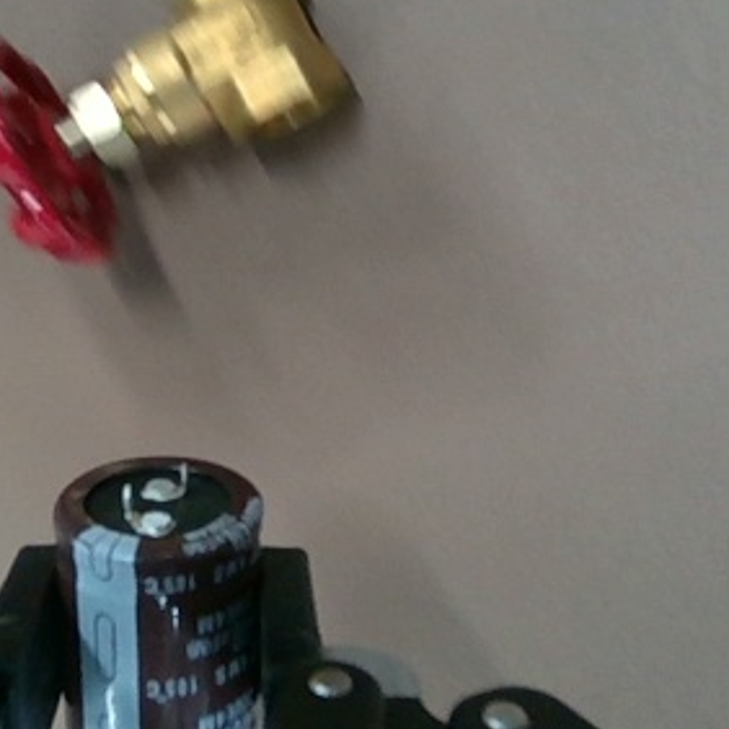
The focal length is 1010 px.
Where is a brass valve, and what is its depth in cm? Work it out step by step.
Position in the image: (241, 68)
Edge pixels: (60, 132), (309, 11)
Size in pixels = sqrt((309 - 60)**2 + (132 - 11)**2) = 277 px
Actual size ~ 5.8 cm
Depth = focal length * actual size / size in pixels = 1010 * 5.8 / 277 = 21.1 cm
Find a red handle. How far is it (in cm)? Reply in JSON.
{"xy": [3, 102], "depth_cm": 20.4}
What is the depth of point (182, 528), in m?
0.13
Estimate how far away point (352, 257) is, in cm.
21.9
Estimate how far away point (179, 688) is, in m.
0.13
